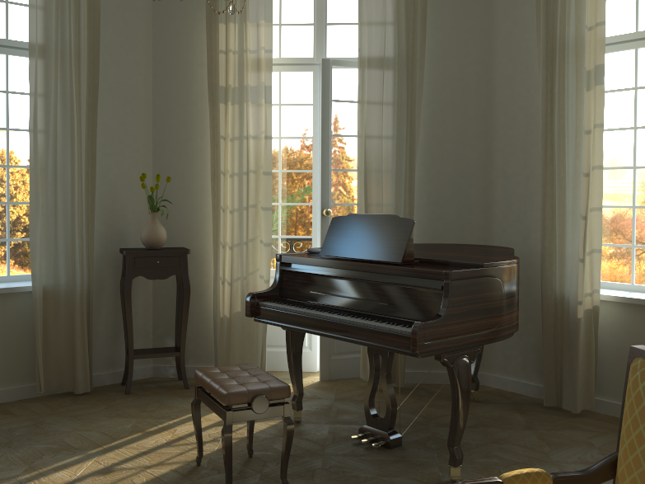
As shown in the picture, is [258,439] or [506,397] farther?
[506,397]

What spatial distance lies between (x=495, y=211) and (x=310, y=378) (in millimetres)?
2087

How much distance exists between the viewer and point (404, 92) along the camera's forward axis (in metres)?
5.85

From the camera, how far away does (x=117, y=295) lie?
6.03 metres

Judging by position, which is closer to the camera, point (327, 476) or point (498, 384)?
point (327, 476)

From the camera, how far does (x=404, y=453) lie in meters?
4.46

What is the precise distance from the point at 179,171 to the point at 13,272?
5.06 feet

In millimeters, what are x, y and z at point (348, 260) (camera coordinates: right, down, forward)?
(163, 111, 4523)

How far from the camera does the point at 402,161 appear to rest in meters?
5.86

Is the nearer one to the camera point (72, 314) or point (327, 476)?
point (327, 476)

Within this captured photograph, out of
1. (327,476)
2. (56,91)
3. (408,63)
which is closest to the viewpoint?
(327,476)

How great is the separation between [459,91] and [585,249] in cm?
171

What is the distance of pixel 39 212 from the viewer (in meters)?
5.40

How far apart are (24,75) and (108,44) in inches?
27.5

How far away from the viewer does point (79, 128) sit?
18.2ft

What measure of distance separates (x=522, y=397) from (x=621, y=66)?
2615mm

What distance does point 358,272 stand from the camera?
14.5 ft

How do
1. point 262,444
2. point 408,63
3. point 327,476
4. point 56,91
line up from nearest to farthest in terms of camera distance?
point 327,476 → point 262,444 → point 56,91 → point 408,63

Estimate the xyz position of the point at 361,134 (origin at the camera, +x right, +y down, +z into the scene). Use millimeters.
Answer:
(312, -864, 5867)

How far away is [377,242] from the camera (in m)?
4.37

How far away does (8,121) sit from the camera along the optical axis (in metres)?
5.68

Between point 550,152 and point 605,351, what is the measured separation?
148cm

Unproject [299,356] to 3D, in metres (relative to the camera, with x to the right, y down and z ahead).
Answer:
(-0.16, 0.79, 5.05)
